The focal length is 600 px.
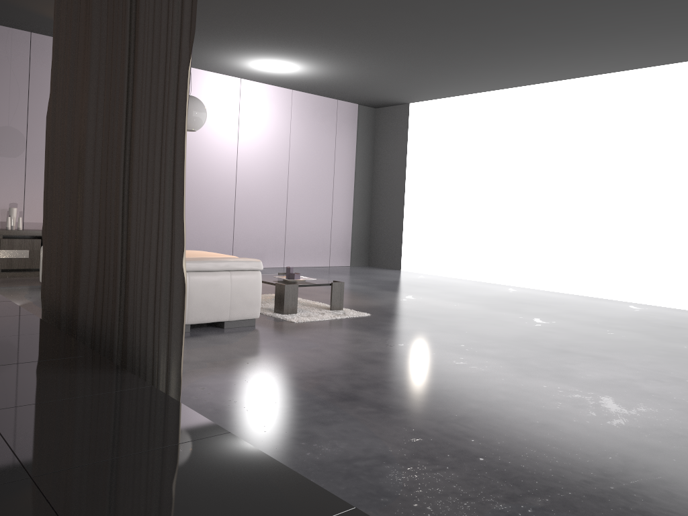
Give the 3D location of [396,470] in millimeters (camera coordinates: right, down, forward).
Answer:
(188, 876, 2153)

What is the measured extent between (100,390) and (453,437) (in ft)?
4.67

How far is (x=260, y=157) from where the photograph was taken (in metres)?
9.65

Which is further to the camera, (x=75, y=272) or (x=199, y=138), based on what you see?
(x=199, y=138)

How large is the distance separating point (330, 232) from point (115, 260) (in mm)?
7988

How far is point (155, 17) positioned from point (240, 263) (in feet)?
8.08

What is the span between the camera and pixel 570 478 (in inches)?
85.0

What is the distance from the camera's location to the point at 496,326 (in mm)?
5328

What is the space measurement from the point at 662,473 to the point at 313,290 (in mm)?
5199

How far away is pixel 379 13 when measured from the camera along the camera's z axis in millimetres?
6062

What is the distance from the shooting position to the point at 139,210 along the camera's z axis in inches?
100

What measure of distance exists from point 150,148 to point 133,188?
0.76 ft

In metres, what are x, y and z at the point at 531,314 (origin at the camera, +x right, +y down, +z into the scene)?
(1.93, 0.89, 6.12)

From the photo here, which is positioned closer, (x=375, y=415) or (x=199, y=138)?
(x=375, y=415)

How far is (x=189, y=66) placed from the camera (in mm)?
2205

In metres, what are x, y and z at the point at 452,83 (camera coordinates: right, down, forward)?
(1.64, -2.19, 8.98)

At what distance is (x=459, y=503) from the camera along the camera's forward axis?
1924 millimetres

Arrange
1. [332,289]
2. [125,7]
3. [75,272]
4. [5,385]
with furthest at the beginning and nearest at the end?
[332,289]
[75,272]
[125,7]
[5,385]

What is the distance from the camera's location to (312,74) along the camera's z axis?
29.1ft

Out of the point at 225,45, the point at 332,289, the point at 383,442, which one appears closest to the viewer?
the point at 383,442

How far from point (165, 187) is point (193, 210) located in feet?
22.3

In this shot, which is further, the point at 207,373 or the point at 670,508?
the point at 207,373

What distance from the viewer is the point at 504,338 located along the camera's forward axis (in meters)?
4.75
